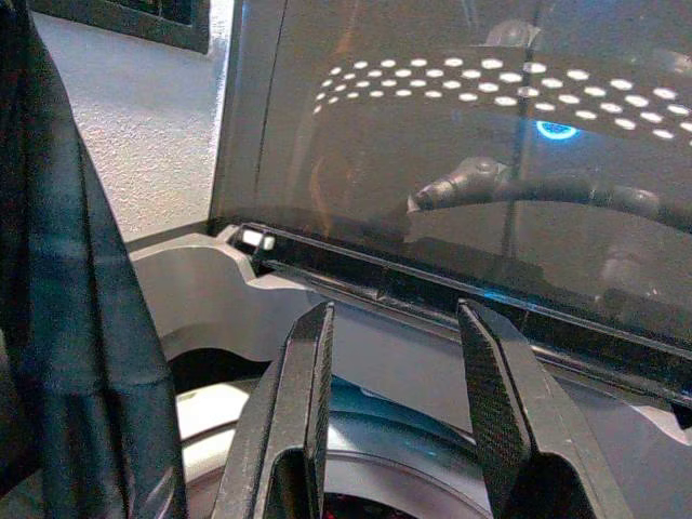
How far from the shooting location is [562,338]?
26.5cm

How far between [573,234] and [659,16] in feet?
0.403

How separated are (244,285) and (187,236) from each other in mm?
66

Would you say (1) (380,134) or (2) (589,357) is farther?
(1) (380,134)

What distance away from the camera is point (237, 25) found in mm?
336

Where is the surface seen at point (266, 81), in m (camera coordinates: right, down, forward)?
(-0.065, -0.135, 0.339)

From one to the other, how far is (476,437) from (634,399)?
20.0 centimetres

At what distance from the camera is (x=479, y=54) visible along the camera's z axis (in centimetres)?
27.3

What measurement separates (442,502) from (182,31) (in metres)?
0.519

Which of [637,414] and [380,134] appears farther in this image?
[380,134]

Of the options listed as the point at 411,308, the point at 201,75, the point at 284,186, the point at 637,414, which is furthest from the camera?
the point at 201,75

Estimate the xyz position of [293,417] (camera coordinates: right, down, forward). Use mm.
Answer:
(-9, 27, 71)

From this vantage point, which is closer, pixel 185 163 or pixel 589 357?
pixel 589 357

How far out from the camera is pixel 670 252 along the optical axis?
0.250m

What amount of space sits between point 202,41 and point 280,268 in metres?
0.308

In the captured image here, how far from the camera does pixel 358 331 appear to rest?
312mm

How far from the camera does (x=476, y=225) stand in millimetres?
297

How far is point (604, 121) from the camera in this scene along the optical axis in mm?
253

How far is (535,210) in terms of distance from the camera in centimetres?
27.9

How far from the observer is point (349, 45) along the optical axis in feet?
1.004

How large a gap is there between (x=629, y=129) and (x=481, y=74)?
92 mm

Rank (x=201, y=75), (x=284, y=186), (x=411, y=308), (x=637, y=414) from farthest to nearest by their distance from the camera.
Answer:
(x=201, y=75) > (x=284, y=186) > (x=411, y=308) > (x=637, y=414)

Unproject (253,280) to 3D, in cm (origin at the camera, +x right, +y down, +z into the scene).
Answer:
(-7.4, 2.0, 33.6)
